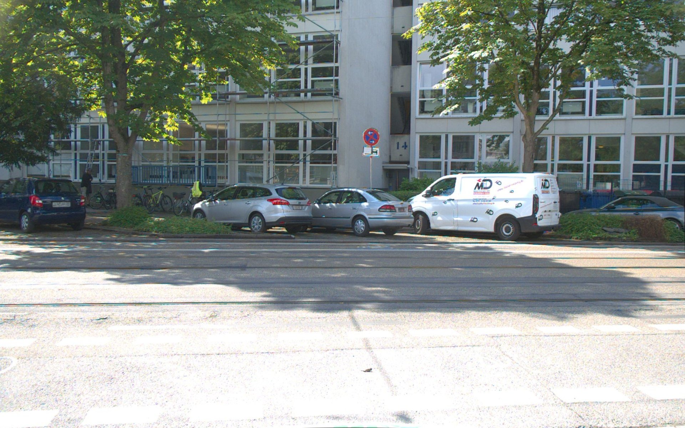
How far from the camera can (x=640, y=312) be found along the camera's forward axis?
23.5 feet

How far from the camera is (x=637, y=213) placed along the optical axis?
1931 cm

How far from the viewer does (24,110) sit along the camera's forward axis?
19.1 metres

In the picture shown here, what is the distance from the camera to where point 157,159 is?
30.4 meters

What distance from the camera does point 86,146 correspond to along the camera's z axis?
31.0m

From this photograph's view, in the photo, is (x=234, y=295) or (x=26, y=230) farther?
(x=26, y=230)

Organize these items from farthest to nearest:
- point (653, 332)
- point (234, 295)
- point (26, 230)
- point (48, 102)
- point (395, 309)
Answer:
point (48, 102) > point (26, 230) > point (234, 295) > point (395, 309) > point (653, 332)

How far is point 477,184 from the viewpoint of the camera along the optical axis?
17.7 metres

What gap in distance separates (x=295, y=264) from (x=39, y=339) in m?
5.52

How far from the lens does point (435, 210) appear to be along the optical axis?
18573 mm

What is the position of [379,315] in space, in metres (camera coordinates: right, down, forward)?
(0.38, 1.18, 6.83)

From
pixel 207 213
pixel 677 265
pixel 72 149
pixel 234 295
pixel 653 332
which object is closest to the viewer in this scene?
pixel 653 332

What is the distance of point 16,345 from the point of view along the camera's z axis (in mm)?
5481

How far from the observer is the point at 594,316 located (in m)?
6.94

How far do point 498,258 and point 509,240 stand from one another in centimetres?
479

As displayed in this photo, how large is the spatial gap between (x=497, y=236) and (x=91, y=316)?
14.0 m

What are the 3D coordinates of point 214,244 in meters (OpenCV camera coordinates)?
(-3.40, 0.82, 14.71)

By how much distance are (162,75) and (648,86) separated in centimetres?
2423

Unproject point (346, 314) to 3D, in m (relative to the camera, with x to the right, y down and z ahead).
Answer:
(-0.01, 1.19, 6.91)

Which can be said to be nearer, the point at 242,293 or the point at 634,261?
the point at 242,293

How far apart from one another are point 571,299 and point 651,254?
6.93 meters

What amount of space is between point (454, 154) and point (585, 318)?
30.1 m

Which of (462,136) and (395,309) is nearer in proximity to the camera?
(395,309)
